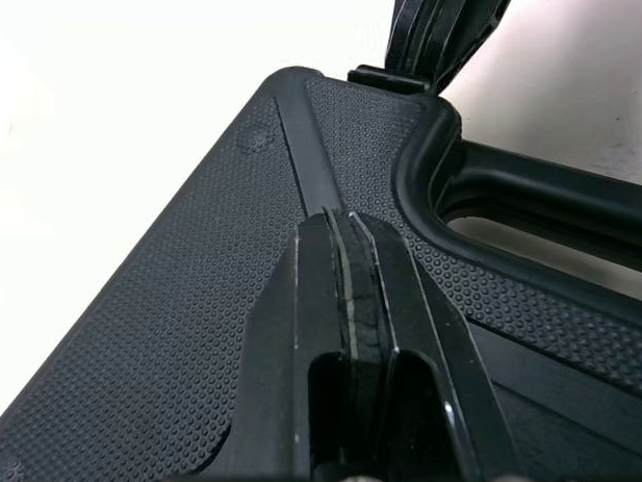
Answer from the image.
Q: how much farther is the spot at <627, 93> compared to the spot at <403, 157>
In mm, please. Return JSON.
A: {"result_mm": 59}
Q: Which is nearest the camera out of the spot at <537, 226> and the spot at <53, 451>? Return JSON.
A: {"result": "spot at <53, 451>"}
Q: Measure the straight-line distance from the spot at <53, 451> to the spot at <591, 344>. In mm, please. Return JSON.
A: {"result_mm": 121}
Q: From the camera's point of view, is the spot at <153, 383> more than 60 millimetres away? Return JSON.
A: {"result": true}
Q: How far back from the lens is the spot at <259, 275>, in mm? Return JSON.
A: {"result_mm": 104}
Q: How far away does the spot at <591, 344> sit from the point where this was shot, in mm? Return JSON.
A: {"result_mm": 80}
